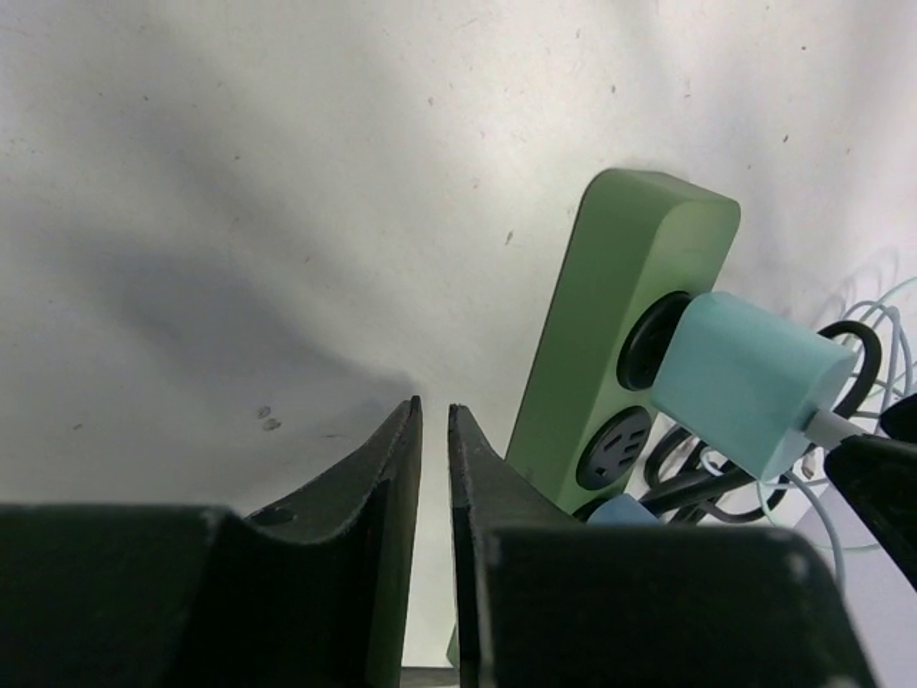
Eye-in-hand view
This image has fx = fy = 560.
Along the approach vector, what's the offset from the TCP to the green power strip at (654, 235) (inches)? Along the tool axis, the green power strip at (654, 235) sits beyond the tool tip by 1.7in.
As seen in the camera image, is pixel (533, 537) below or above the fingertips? In the camera image, pixel (533, 537) is below the fingertips.
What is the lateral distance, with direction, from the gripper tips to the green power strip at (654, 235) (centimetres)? The lateral move that lines the hand up with the green power strip at (654, 235) is 6.1cm to the right.
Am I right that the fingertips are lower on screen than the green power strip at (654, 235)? Yes.
